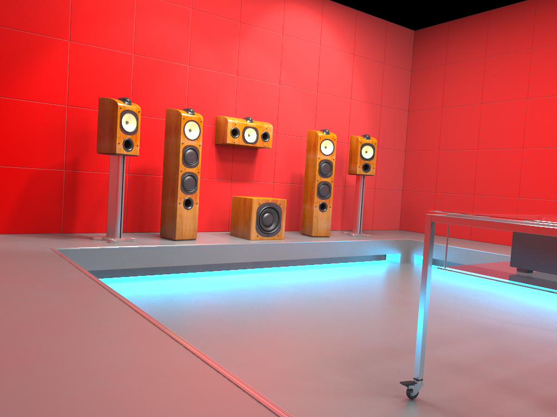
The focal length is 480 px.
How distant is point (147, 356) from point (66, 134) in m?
2.92

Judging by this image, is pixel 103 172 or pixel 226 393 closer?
pixel 226 393

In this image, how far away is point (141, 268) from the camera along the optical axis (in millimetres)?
3592

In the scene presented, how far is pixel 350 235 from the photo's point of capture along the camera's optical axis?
16.6ft

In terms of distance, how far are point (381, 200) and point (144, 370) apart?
495 centimetres

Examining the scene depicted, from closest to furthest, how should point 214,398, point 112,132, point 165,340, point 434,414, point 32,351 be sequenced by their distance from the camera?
point 214,398 → point 32,351 → point 165,340 → point 434,414 → point 112,132

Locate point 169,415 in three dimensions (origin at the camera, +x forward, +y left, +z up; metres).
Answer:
(1.02, 0.23, -0.44)

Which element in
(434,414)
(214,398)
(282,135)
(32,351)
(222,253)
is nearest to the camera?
(214,398)

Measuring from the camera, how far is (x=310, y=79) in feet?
16.8

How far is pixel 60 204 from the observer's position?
3779 mm

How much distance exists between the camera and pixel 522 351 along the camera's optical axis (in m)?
2.37

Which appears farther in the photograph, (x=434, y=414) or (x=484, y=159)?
(x=484, y=159)

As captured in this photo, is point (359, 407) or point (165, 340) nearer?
point (165, 340)

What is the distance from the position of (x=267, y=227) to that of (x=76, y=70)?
1.98 meters

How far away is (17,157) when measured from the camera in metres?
3.58

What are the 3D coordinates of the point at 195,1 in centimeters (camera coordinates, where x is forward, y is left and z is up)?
(430, 74, 184)

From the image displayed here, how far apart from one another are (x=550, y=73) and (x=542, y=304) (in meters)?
2.45

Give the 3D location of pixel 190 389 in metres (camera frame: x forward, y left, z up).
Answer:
(1.15, 0.21, -0.43)

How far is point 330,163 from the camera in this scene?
4.66m

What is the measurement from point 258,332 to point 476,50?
14.4ft

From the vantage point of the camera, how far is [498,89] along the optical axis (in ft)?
16.7

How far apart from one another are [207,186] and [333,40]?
2189 mm

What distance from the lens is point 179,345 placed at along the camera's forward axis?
57.0 inches
